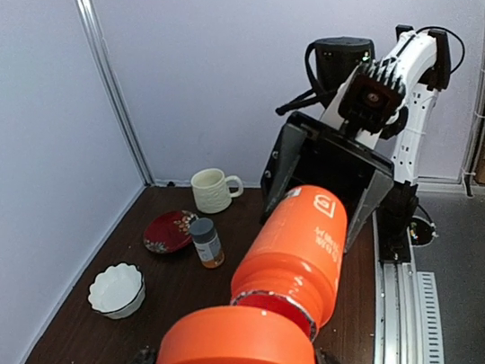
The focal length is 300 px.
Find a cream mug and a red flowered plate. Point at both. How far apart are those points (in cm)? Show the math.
Cream mug: at (214, 197), depth ≈ 78.1 cm
Red flowered plate: at (165, 235), depth ≈ 77.1 cm
Difference across the image ≈ 16.1 cm
Depth difference = 78.1 - 77.1 = 1.0 cm
Straight-line distance = √(difference across the image² + depth difference²) = √(16.1² + 1.0²) = 16.1 cm
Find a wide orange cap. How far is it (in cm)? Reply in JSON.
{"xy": [232, 361], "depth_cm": 6.8}
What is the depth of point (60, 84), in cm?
66.8
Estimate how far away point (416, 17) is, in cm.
48.7
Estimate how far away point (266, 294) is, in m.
0.117
